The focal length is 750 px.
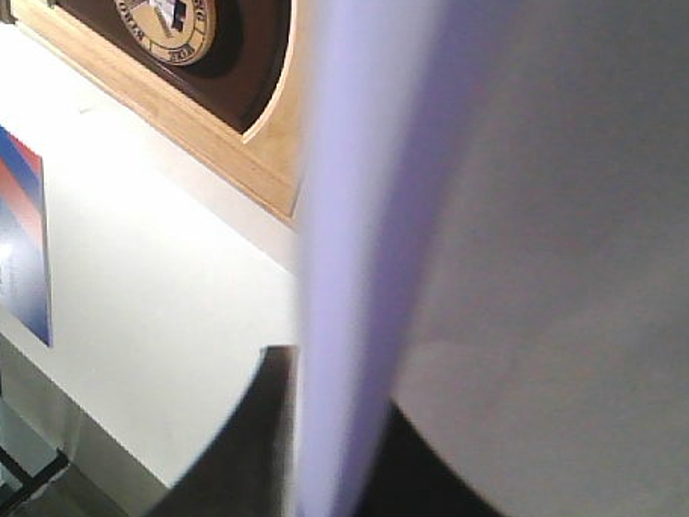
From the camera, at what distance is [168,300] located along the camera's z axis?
4.015 ft

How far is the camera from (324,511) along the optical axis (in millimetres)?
106

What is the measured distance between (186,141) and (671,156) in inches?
34.08

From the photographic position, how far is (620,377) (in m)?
0.200

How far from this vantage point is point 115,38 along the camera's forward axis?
0.954 metres

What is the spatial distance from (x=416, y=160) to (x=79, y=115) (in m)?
1.042

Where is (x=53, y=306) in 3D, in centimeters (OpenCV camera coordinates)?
(-59.1, 9.7, 150.3)

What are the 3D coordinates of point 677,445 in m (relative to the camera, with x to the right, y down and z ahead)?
(0.090, 0.051, 0.213)

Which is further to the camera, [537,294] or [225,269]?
[225,269]

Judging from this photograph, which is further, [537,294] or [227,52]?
[227,52]

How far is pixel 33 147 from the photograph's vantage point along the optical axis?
1217mm

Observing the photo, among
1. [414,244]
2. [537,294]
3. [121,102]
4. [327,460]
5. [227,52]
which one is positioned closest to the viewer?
[327,460]

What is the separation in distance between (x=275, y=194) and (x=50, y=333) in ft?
2.870

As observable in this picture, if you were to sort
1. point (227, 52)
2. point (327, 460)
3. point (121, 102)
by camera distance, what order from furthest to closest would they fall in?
point (121, 102)
point (227, 52)
point (327, 460)

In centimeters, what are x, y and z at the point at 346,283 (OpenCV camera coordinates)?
(0.0, 0.4, 11.3)

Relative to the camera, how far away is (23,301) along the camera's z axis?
5.207 ft

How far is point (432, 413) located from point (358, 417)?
0.147 m

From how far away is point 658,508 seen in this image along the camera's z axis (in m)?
0.235

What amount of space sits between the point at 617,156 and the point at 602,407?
0.228ft

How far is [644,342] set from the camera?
0.195 meters

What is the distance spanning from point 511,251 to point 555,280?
1.4 cm

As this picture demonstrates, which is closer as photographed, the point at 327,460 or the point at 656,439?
the point at 327,460

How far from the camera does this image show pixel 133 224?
3.811 feet
